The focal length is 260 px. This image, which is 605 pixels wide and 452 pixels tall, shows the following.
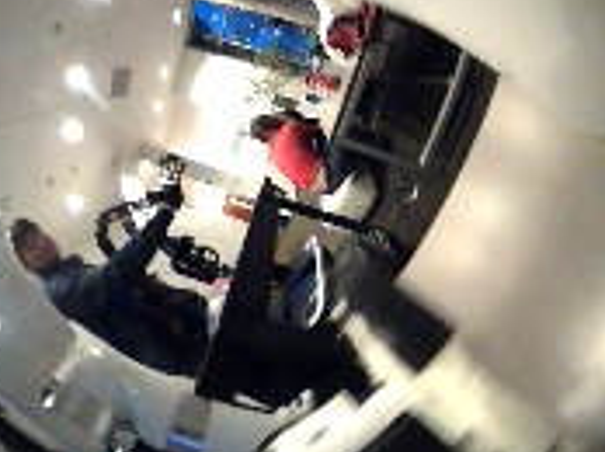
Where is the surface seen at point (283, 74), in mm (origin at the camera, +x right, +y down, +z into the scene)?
(-409, -3550, 5538)

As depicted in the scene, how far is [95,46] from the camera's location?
2.727m

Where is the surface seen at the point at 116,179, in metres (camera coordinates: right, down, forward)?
(-3.967, -0.830, 4.770)

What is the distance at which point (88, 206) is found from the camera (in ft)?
13.786

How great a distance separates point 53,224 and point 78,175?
98.6cm

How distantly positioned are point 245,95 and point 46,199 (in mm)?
4754

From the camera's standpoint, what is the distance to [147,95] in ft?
15.148

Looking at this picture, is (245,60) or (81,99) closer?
(81,99)

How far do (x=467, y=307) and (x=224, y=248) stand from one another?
23.480ft

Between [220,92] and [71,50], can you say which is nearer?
[71,50]

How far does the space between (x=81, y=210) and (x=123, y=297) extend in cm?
482.5

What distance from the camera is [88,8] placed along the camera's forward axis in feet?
7.161

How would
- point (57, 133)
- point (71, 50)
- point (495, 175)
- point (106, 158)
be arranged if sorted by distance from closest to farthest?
point (495, 175) → point (71, 50) → point (57, 133) → point (106, 158)

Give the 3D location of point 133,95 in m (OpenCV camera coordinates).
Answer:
(-3.424, -2.498, 4.214)

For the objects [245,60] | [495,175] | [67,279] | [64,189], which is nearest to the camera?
[495,175]

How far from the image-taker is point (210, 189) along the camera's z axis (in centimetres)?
643.1

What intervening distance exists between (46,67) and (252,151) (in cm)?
464.9

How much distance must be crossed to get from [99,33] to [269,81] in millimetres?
3889

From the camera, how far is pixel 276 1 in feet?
13.925

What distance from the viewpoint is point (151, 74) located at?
4420 millimetres

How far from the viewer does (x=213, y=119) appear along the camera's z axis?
582.6cm

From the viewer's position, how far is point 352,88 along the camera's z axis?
3.370 feet
